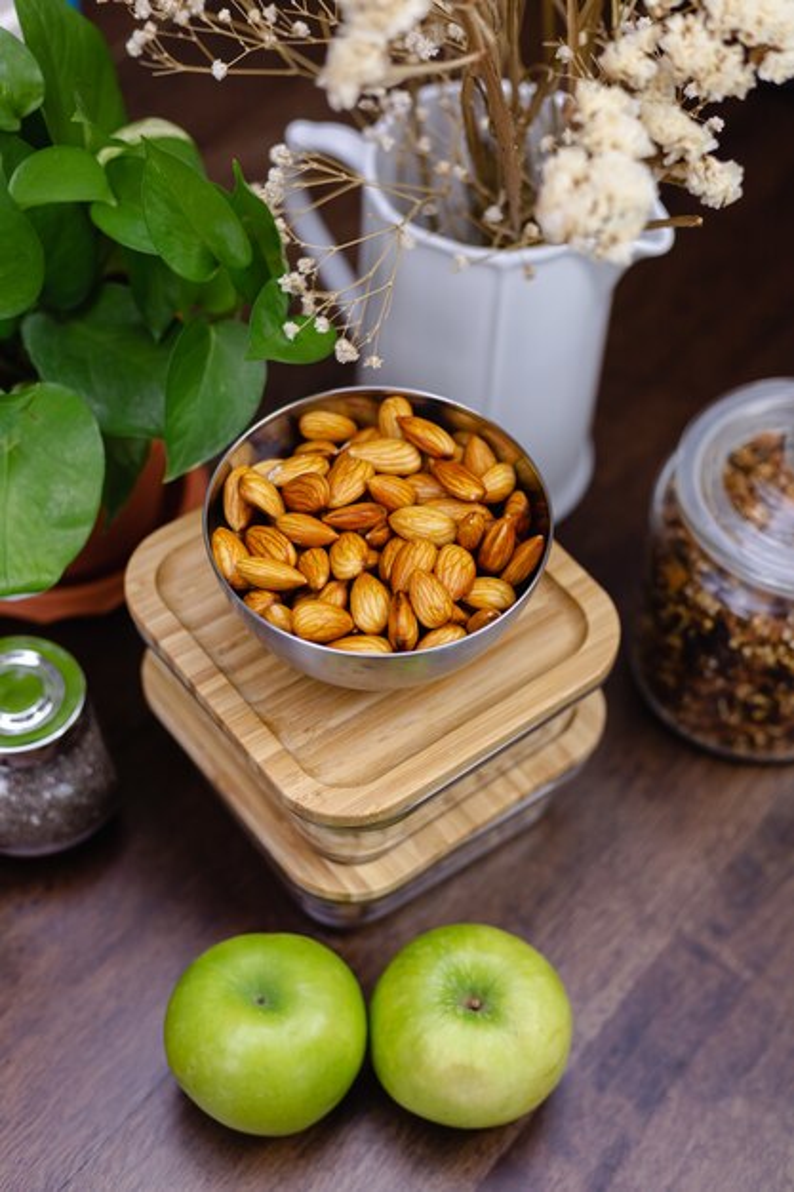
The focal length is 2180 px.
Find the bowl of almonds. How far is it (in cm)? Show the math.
Pixel: (376, 536)
Opposite edges: (204, 528), (551, 539)
Apparent size = sqrt((551 - 204)^2 + (539 - 528)^2) = 347 px
True size: about 12.3 cm
Depth = focal length * true size / apparent size = 2180 * 12.3 / 347 = 77.3 cm
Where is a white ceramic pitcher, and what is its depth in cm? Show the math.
Pixel: (480, 318)
Opposite edges: (286, 139), (591, 417)
Apparent size = sqrt((591 - 286)^2 + (417 - 139)^2) = 413 px
True size: about 16.0 cm
Depth = focal length * true size / apparent size = 2180 * 16.0 / 413 = 84.5 cm
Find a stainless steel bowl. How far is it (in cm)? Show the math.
Pixel: (376, 665)
Opposite edges: (349, 391), (402, 684)
Apparent size = sqrt((402 - 349)^2 + (684 - 391)^2) = 298 px
True size: about 10.2 cm
Depth = focal length * true size / apparent size = 2180 * 10.2 / 298 = 74.6 cm
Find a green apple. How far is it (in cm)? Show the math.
Pixel: (267, 1033)
Opposite edges: (191, 1099), (343, 962)
Apparent size = sqrt((343 - 191)^2 + (1099 - 962)^2) = 205 px
True size: about 7.1 cm
Depth = focal length * true size / apparent size = 2180 * 7.1 / 205 = 75.5 cm
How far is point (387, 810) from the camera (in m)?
0.751
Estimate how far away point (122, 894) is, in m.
0.843
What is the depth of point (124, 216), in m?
0.766
